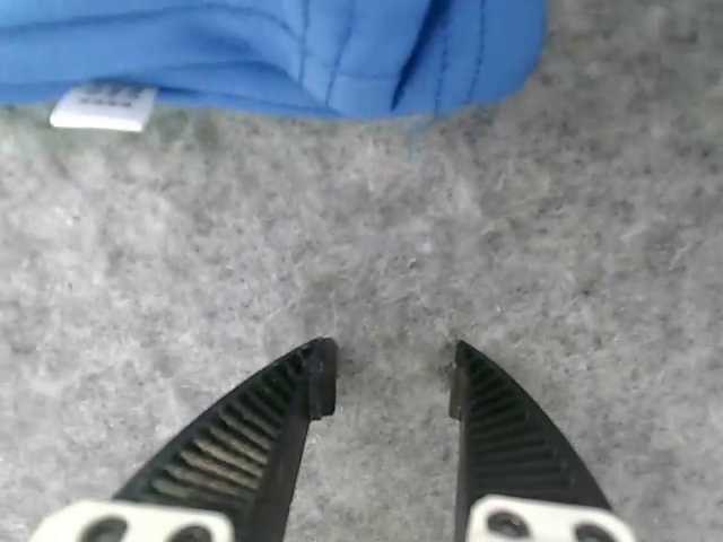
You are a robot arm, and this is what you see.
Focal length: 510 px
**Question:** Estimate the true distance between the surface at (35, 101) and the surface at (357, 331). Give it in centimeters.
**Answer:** 8.0 centimeters

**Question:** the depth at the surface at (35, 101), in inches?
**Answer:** 3.8 inches

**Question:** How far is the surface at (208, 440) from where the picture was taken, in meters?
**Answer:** 0.090 meters

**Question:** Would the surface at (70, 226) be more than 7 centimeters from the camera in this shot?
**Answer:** yes

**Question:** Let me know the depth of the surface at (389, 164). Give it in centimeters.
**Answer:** 11.0 centimeters

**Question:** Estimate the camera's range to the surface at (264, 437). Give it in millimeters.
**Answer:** 92 millimeters

